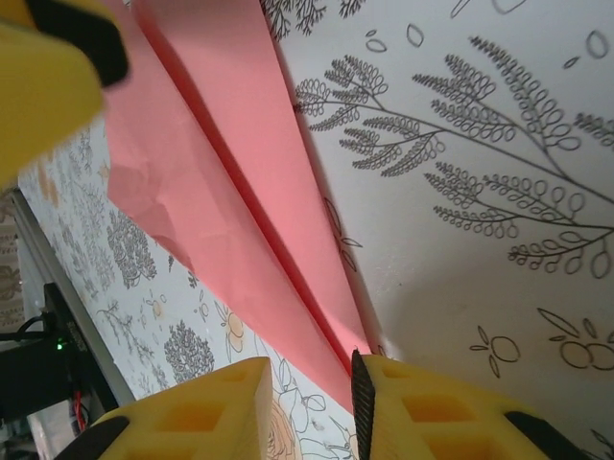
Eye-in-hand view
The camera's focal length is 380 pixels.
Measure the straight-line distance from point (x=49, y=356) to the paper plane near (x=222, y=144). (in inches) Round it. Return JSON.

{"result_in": 13}

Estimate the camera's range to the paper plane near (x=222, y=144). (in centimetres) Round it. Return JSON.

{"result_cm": 13}

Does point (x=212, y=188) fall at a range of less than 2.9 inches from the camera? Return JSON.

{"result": false}

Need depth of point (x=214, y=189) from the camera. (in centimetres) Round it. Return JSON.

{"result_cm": 14}

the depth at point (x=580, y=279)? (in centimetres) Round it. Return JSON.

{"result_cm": 7}

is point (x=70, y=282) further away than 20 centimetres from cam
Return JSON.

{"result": true}

